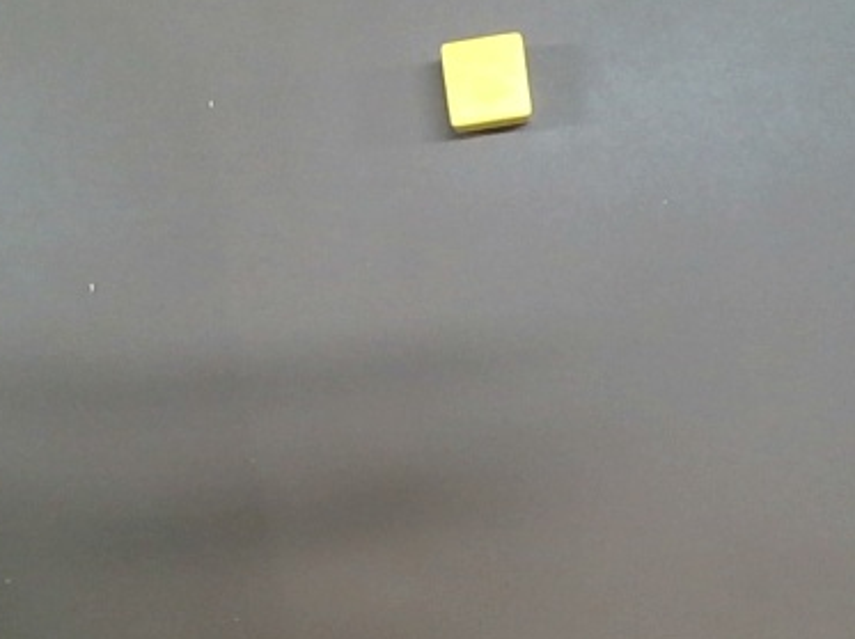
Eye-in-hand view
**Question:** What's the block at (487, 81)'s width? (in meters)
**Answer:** about 0.051 meters

